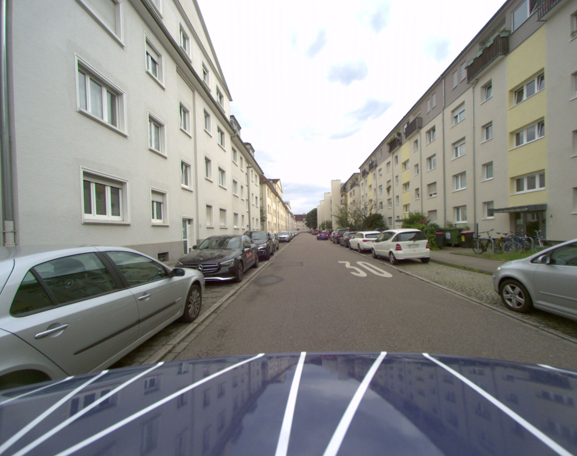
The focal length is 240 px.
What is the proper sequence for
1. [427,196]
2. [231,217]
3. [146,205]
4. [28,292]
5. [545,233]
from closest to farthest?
[28,292], [146,205], [545,233], [231,217], [427,196]

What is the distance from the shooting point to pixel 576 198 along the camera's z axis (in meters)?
10.5

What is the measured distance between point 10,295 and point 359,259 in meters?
13.3

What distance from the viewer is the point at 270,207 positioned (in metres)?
46.0

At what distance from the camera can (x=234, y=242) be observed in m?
8.64

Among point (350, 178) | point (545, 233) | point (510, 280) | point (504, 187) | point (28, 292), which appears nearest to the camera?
point (28, 292)

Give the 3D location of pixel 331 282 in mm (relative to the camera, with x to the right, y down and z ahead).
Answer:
(1390, 1740, 7398)

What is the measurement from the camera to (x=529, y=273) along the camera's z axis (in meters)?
3.91

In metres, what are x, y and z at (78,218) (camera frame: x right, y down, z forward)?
(-5.71, -0.26, 6.91)

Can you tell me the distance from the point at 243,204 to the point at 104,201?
17821 mm

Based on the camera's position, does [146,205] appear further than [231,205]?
No

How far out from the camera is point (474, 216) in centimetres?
1709

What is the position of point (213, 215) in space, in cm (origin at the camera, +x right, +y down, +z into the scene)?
(-506, -82, 1673)

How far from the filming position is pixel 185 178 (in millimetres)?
13873

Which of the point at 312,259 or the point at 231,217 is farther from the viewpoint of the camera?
the point at 231,217

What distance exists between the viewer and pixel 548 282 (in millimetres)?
3532

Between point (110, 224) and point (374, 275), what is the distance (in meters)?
9.23

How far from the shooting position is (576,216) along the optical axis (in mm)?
10382

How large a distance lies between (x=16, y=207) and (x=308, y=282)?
23.5ft

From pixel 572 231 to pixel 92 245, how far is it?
19.7 meters

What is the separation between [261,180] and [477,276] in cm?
3768

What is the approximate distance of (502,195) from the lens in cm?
1461

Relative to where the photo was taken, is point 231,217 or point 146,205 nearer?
point 146,205
